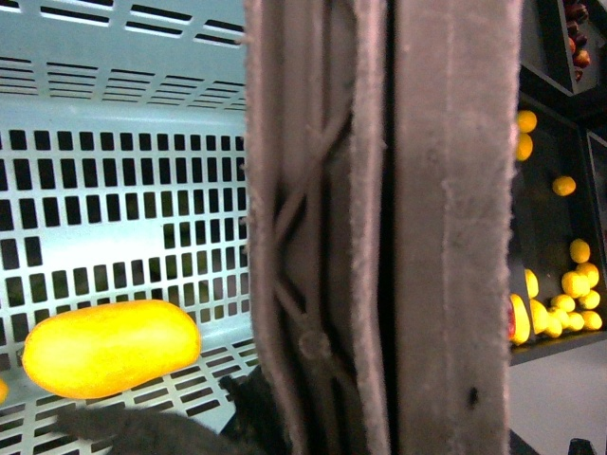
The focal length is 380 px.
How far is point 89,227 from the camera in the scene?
27.5 centimetres

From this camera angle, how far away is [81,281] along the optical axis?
276 mm

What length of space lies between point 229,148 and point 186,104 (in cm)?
5.7

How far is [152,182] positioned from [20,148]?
0.282ft

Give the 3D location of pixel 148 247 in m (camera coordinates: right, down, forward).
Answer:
(-0.122, 0.012, 0.298)

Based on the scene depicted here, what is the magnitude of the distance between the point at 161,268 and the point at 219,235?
0.181 feet

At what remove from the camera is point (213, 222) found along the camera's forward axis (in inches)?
12.83

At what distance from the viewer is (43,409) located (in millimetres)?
254

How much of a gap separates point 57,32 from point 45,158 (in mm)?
130

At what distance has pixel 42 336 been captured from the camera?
23.7 centimetres

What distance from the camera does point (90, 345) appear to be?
9.48 inches

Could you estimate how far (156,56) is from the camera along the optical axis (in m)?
0.186

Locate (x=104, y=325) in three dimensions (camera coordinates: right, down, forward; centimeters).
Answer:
(-13.2, 6.2, 25.0)

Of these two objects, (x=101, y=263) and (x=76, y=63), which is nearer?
(x=76, y=63)

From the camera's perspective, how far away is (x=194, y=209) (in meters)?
0.316

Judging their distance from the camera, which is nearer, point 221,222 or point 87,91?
point 87,91

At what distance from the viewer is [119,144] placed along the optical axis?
0.278 m

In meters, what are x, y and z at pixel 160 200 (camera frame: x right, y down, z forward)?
(-0.113, -0.026, 0.300)

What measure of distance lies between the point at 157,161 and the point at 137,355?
0.473ft

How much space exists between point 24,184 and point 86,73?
101mm
